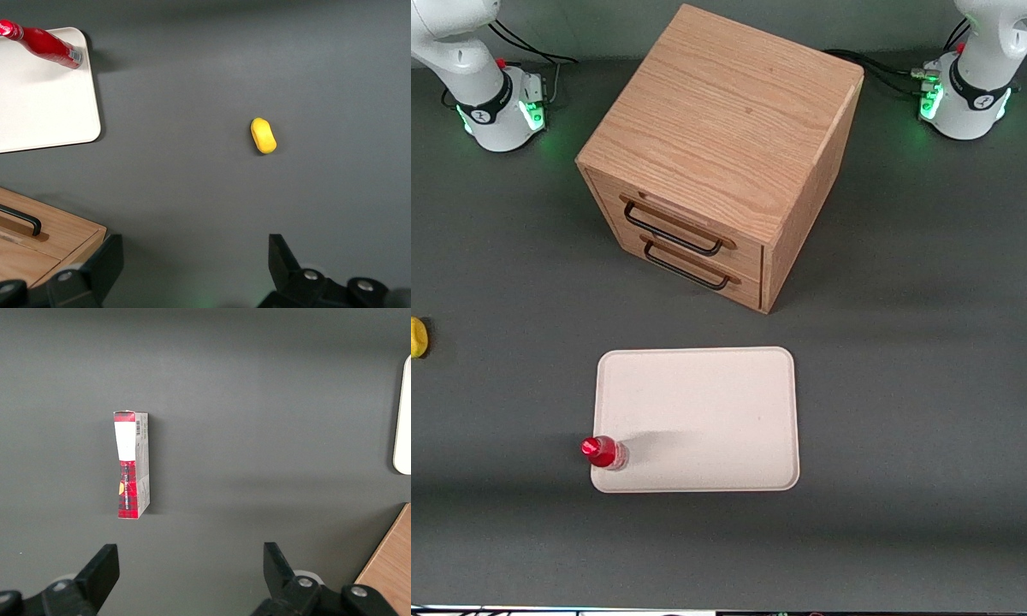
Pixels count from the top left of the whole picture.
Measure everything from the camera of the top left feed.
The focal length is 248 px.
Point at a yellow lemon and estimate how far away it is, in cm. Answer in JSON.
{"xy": [263, 135], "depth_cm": 54.6}
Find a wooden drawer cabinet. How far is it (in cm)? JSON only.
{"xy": [39, 244], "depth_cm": 49.1}
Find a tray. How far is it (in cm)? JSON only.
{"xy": [39, 108], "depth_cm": 59.1}
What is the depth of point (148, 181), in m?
0.615
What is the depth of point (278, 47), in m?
0.571
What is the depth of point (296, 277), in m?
0.094
